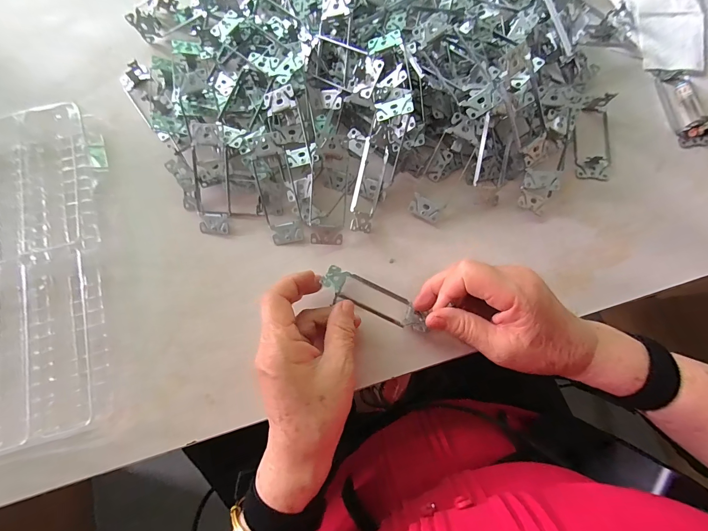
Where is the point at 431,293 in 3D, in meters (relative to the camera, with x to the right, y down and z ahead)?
(0.070, 0.025, 0.295)

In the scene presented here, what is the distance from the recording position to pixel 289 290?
268mm

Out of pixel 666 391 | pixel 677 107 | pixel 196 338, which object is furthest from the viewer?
pixel 677 107

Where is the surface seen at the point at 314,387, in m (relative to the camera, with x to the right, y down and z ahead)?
(-0.029, 0.088, 0.233)

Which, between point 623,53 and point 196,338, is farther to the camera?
point 623,53

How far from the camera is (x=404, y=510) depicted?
26.8cm

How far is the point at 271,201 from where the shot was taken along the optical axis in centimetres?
34.4

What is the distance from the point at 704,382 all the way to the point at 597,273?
0.119 meters

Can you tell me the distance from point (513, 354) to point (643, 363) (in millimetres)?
97

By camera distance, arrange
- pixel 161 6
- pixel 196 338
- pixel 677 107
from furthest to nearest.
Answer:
1. pixel 161 6
2. pixel 677 107
3. pixel 196 338

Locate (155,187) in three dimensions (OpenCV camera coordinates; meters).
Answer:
(-0.216, -0.085, 0.354)

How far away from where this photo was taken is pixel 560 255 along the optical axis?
0.333 metres

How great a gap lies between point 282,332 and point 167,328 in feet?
0.505

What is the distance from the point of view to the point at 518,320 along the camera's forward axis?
24.9 centimetres

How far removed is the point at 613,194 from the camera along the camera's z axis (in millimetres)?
344

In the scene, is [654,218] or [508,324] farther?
[654,218]

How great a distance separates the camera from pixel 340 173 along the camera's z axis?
1.147 ft

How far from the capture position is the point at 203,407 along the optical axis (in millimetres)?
304

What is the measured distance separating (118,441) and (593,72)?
2.052 ft

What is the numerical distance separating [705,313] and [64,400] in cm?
108.1

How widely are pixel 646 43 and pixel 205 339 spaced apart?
0.600m

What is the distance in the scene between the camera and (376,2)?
340 millimetres

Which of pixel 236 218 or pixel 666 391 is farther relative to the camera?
pixel 236 218
